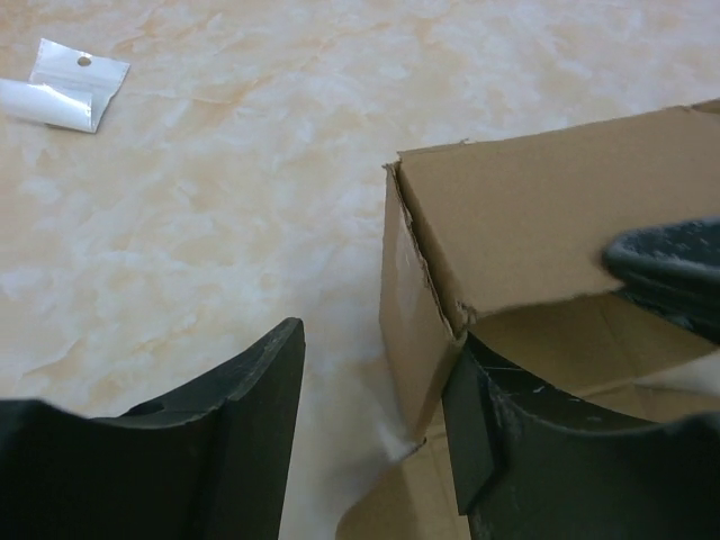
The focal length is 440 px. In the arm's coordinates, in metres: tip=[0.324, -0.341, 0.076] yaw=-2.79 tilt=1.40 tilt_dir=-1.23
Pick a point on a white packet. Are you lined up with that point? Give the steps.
White packet: at (69, 92)
Where the gripper would land if lowered vertically: (362, 379)
Error right in the picture ≈ -0.174 m
Error up in the picture ≈ 0.160 m
Picture right, in the arm's axes = (cos(yaw), sin(yaw)) = (cos(-2.79), sin(-2.79)) = (-0.939, -0.344)
Picture up, in the arm's axes = (-sin(yaw), cos(yaw)) = (0.344, -0.939)
Move = error right × picture right + error up × picture up = -0.174 × (-0.939, -0.344) + 0.160 × (0.344, -0.939) = (0.218, -0.090) m
Goal = tip + move = (0.324, -0.341) + (0.218, -0.090) = (0.542, -0.431) m
Distance to move = √(0.218² + (-0.090)²) = 0.236 m
Lined up (within 0.02 m)? 0.236 ≥ 0.02, so no
